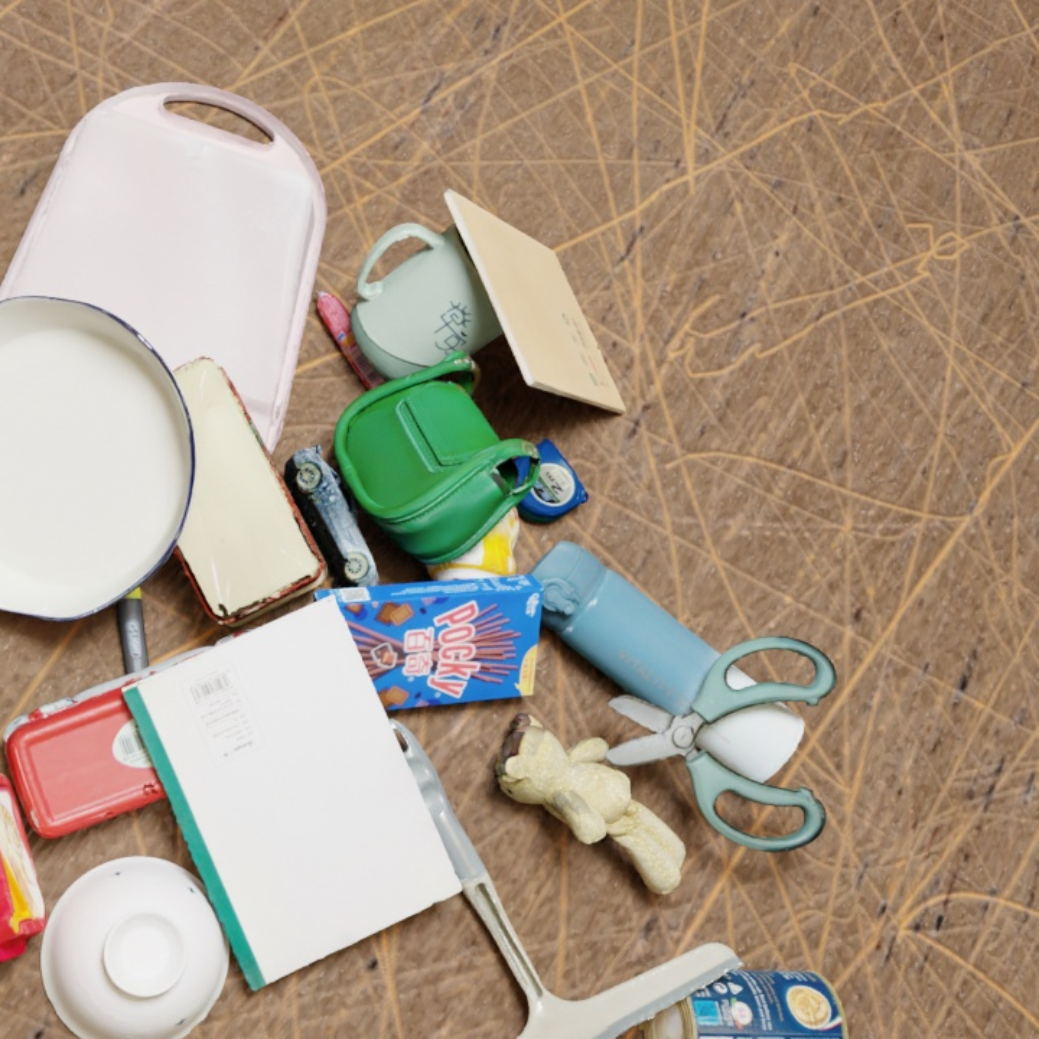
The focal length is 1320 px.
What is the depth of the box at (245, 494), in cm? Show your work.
Edge pixels: (175, 371), (292, 598)
Physical size across the view ≈ 17.1 cm
Size in pixels = √((292 − 175)² + (598 − 371)²) = 255 px
Depth = focal length × physical size / size in pixels = 1320 × 17.1 / 255 = 88.5 cm
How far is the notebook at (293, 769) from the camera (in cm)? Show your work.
Edge pixels: (223, 642), (358, 942)
Physical size across the view ≈ 20.9 cm
Size in pixels = √((358 − 223)² + (942 − 642)²) = 329 px
Depth = focal length × physical size / size in pixels = 1320 × 20.9 / 329 = 83.9 cm
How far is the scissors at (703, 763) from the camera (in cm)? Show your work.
Edge pixels: (610, 702), (820, 700)
Physical size across the view ≈ 14.3 cm
Size in pixels = √((820 − 610)² + (702 − 700)²) = 210 px
Depth = focal length × physical size / size in pixels = 1320 × 14.3 / 210 = 89.9 cm
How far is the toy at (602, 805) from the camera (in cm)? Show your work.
Edge pixels: (506, 735), (686, 854)
Physical size across the view ≈ 14.8 cm
Size in pixels = √((686 − 506)² + (854 − 735)²) = 216 px
Depth = focal length × physical size / size in pixels = 1320 × 14.8 / 216 = 90.4 cm
